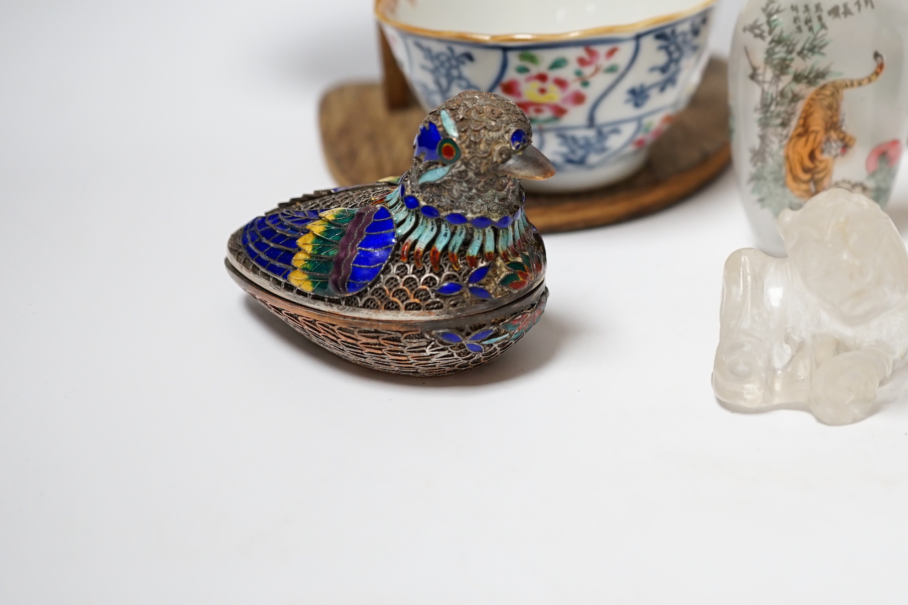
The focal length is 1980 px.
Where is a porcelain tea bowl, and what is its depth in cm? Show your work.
Position in the image: (562, 42)
Edges: (378, 21), (705, 57)
Apparent size = √((705 − 378)² + (57 − 21)²) = 329 px
Actual size ≈ 8.3 cm
Distance = focal length × actual size / apparent size = 1980 × 8.3 / 329 = 50.0 cm
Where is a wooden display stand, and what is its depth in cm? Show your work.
Position in the image: (395, 121)
Edges: (322, 101), (720, 170)
Apparent size = √((720 − 322)² + (170 − 101)²) = 404 px
Actual size ≈ 10.9 cm
Distance = focal length × actual size / apparent size = 1980 × 10.9 / 404 = 53.4 cm
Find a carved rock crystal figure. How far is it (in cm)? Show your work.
Position in the image: (819, 312)
Edges: (757, 410), (881, 209)
Apparent size = √((881 − 757)² + (410 − 209)²) = 236 px
Actual size ≈ 5.0 cm
Distance = focal length × actual size / apparent size = 1980 × 5.0 / 236 = 41.9 cm
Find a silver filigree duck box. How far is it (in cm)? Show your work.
Position in the image: (413, 250)
Edges: (277, 315), (552, 173)
Apparent size = √((552 − 277)² + (315 − 173)²) = 309 px
Actual size ≈ 6.5 cm
Distance = focal length × actual size / apparent size = 1980 × 6.5 / 309 = 41.7 cm
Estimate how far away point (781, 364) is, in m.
0.42
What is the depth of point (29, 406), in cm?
43.3
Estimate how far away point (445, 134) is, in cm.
41.2
